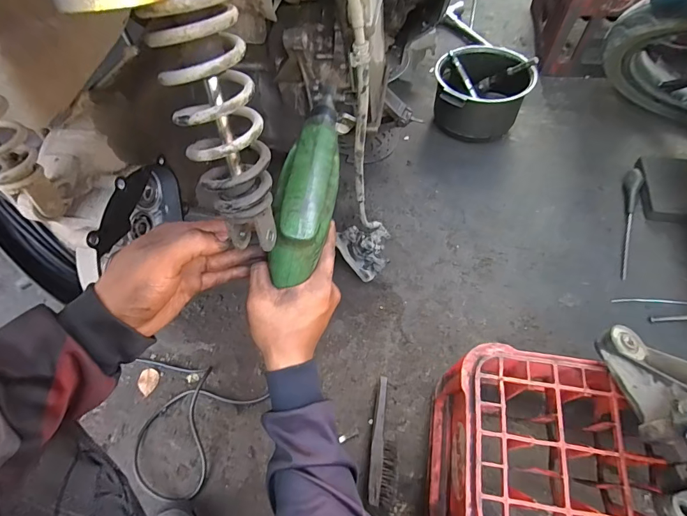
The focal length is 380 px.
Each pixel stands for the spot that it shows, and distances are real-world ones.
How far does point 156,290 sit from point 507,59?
104.1 centimetres

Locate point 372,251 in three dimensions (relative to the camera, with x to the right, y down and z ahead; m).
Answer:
(0.061, -0.012, 0.789)

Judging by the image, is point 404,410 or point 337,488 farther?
point 404,410

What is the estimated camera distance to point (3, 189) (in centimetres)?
34.4

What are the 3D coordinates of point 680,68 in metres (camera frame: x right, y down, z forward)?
(0.952, -0.534, 1.083)

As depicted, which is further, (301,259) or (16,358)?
(301,259)

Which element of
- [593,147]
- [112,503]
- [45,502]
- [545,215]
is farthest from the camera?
[593,147]

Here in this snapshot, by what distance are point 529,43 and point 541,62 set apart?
0.167 meters

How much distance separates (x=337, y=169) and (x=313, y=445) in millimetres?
275

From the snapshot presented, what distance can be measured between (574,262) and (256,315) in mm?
748

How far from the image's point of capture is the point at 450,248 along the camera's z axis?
2.833 ft

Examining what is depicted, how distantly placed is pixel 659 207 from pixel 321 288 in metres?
0.888

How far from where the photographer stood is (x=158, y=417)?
709 millimetres

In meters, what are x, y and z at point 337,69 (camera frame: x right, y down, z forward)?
(-0.009, -0.255, 0.518)

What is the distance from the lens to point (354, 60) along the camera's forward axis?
0.441m

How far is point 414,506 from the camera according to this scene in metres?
0.633

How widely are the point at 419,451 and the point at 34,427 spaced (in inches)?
22.36

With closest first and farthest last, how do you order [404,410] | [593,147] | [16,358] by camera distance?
1. [16,358]
2. [404,410]
3. [593,147]

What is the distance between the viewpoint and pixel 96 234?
0.384m

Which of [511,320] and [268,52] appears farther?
[511,320]

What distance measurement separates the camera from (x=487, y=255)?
84.7cm

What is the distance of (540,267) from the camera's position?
82.9 centimetres

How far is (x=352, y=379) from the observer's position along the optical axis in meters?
0.725
